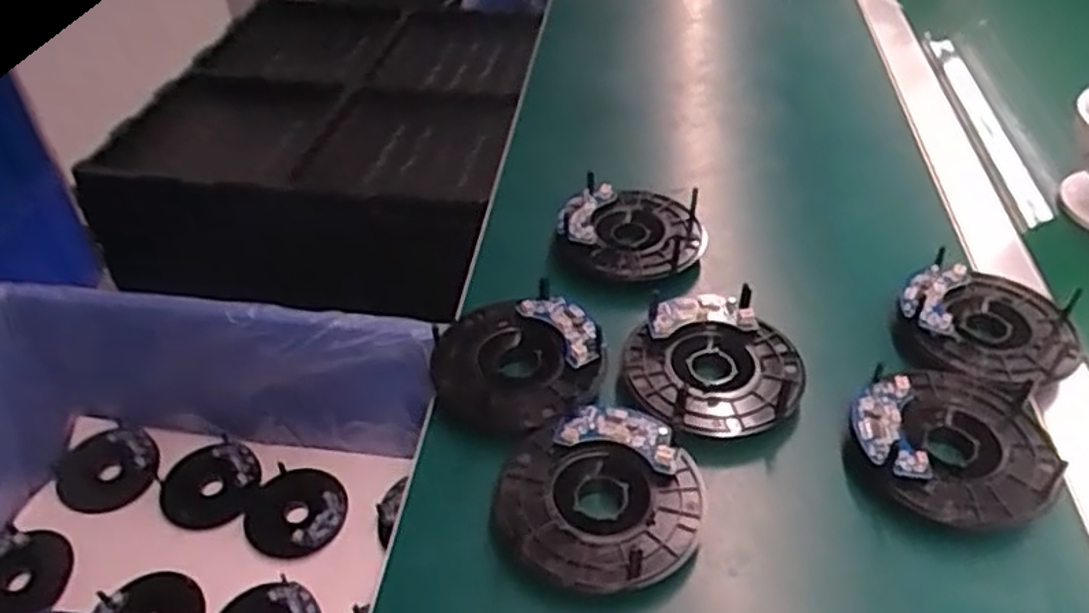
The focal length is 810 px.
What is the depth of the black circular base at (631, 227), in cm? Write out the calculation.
Edges: (555, 233), (707, 233)
True size ≈ 10.7 cm
Size in the image = 707 − 555 = 152 px
Distance from the camera = focal length × true size ÷ size in the image = 810 × 10.7 ÷ 152 = 57.0 cm
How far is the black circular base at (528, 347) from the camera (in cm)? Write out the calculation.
Edges: (436, 399), (599, 327)
True size ≈ 10.5 cm
Size in the image = √((599 − 436)² + (399 − 327)²) = 178 px
Distance from the camera = focal length × true size ÷ size in the image = 810 × 10.5 ÷ 178 = 47.8 cm
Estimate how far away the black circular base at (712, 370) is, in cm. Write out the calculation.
Edges: (617, 372), (806, 372)
True size ≈ 10.9 cm
Size in the image = 806 − 617 = 189 px
Distance from the camera = focal length × true size ÷ size in the image = 810 × 10.9 ÷ 189 = 46.7 cm
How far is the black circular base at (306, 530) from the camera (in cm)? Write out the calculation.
Edges: (244, 513), (347, 513)
True size ≈ 10.7 cm
Size in the image = 347 − 244 = 103 px
Distance from the camera = focal length × true size ÷ size in the image = 810 × 10.7 ÷ 103 = 84.1 cm
